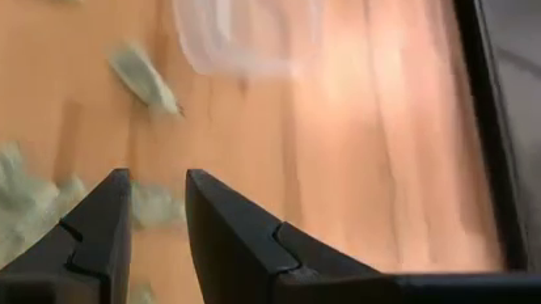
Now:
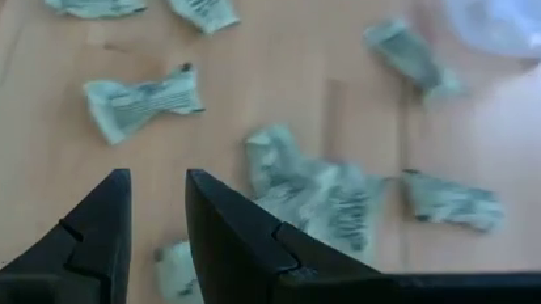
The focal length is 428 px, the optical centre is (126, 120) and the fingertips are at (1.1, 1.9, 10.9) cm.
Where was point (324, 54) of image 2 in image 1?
[65, 76]
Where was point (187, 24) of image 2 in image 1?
out of view
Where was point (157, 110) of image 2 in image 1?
out of view
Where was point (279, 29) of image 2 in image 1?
[21, 51]
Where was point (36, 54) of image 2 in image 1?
out of view
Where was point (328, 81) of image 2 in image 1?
[66, 103]
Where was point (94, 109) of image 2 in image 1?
out of view
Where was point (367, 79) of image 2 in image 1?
[105, 101]
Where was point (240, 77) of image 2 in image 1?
out of view
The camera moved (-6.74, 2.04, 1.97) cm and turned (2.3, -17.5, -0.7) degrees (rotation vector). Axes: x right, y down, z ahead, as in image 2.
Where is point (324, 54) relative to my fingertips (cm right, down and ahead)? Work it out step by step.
Match in image 1: (65, 76)
Lens distortion: small
With the camera's turn undone = (65, 76) rotated by (-2.3, 17.5, 0.7) degrees = (197, 93)
Parallax in x = 197 - 324 = -127 px
Pixels from centre = 197 - 126 = 71 px
Depth = (focal length * move right - pixels from centre * move ahead) / parallax = (428 * (-6.74) - 71 * 1.97) / (-127) = (-2884.72 - 139.87) / (-127) = -3024.59 / (-127) = 23.8 cm
Right of the camera = (x - centre x) * depth / focal length = (324 - 126) * 23.8 / 428 = 11.0 cm
Down from the camera = (y - centre y) * depth / focal length = (54 - 120) * 23.8 / 428 = -3.7 cm
Offset = (right, down, depth) - fingertips = (11.0, -3.7, 23.8) - (1.1, 1.9, 10.9) = (9.9, -5.6, 12.9) cm
Between the fingers? no
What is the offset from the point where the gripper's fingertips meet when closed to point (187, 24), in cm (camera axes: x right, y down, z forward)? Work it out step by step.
Match in image 1: out of view, so can't triangulate
Depth ≈ 23.0 cm
Right of the camera = (x - centre x) * depth / focal length = (187 - 126) * 23.0 / 428 = 3.3 cm
Down from the camera = (y - centre y) * depth / focal length = (24 - 120) * 23.0 / 428 = -5.2 cm
Offset = (right, down, depth) - fingertips = (3.3, -5.2, 23.0) - (1.1, 1.9, 10.9) = (2.2, -7.1, 12.1) cm
Between the fingers? no
